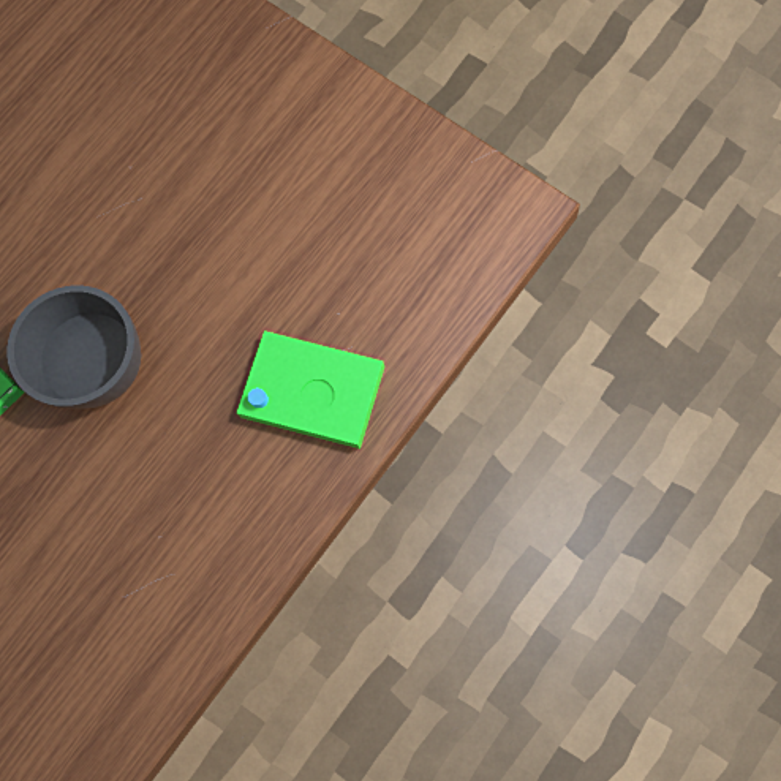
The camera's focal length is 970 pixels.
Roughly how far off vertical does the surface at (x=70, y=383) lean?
about 90°
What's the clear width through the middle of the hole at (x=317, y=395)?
about 25 mm
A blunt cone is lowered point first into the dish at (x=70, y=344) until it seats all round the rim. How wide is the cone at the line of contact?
about 80 mm
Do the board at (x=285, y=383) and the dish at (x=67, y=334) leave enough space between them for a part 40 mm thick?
yes
